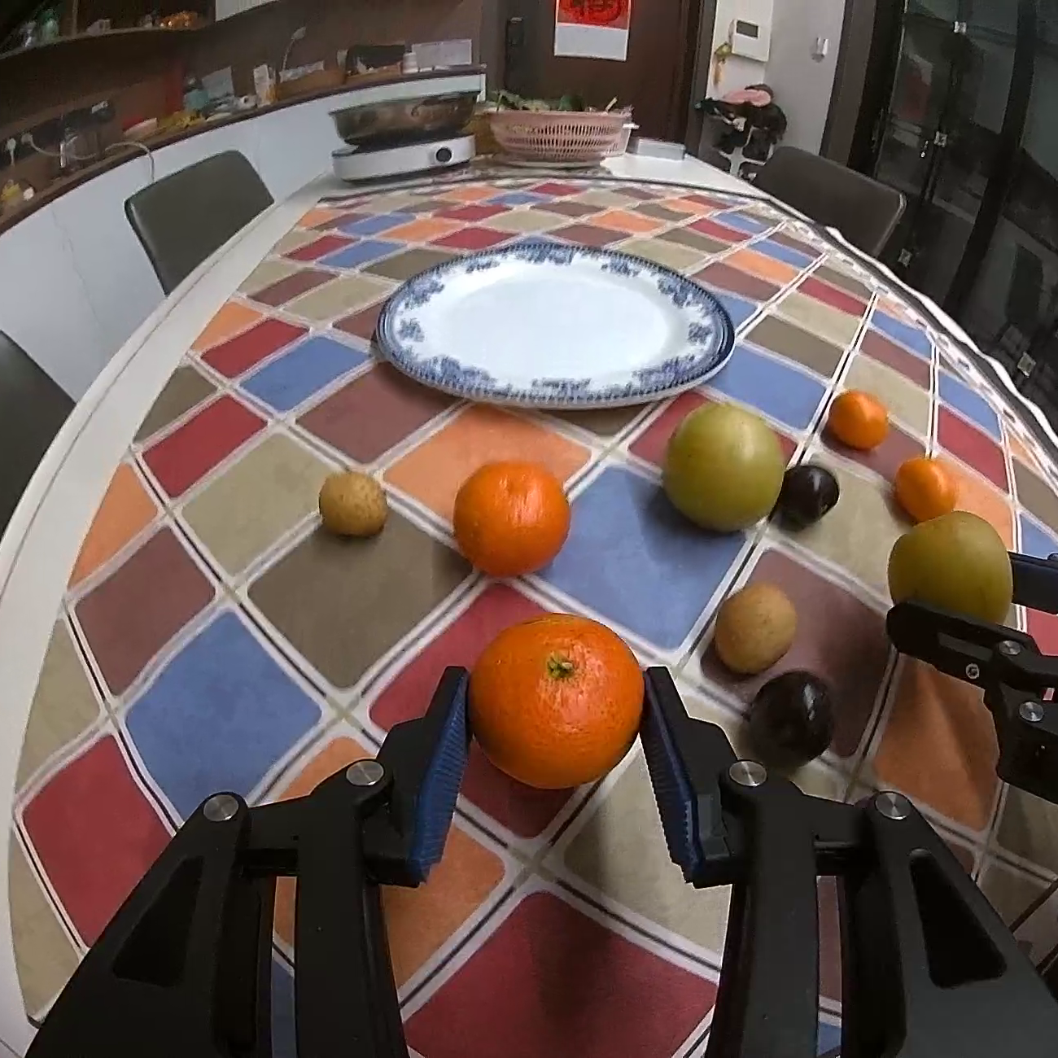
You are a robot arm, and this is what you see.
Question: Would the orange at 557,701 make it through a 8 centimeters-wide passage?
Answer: yes

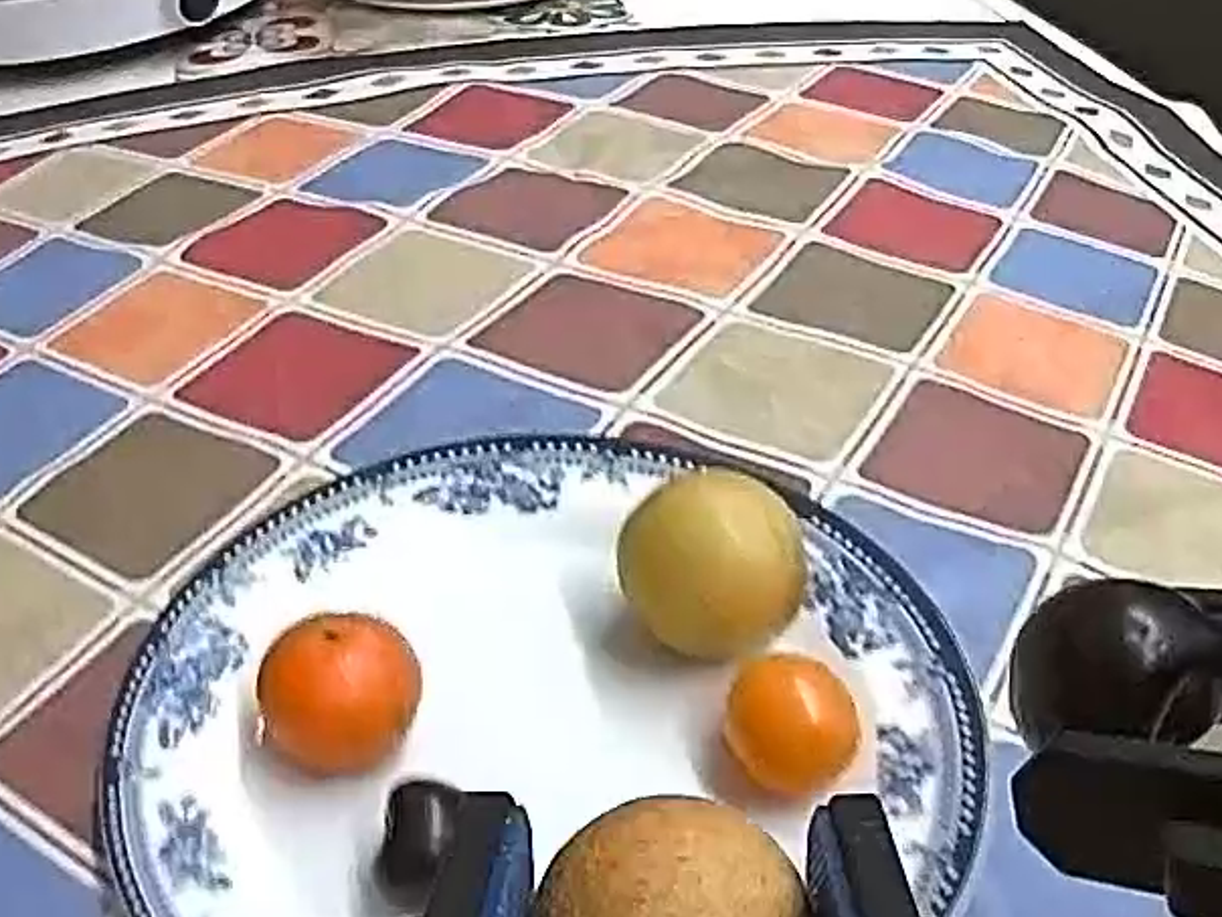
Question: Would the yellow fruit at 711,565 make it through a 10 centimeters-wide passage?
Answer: yes

